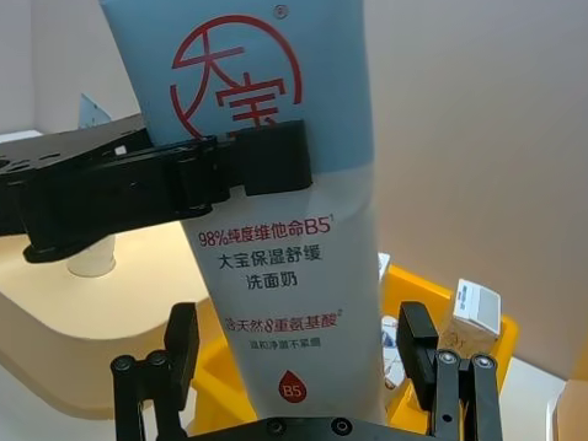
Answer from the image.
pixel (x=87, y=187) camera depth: 12 centimeters
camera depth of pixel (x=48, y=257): 12 centimeters
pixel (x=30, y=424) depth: 32 centimeters
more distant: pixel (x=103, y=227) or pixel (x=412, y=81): pixel (x=412, y=81)
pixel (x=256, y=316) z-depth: 16 centimeters
